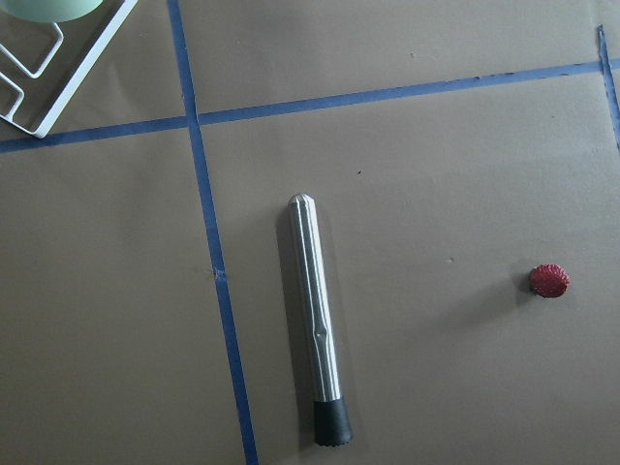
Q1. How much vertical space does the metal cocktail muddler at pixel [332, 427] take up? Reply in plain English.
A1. The metal cocktail muddler at pixel [332, 427] stands 0.022 metres high.

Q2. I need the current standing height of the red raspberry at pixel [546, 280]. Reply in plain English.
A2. The red raspberry at pixel [546, 280] rises 0.029 metres from the work surface.

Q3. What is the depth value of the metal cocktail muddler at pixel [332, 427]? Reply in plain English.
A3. Along the camera's viewing axis, the metal cocktail muddler at pixel [332, 427] is 0.367 metres out.

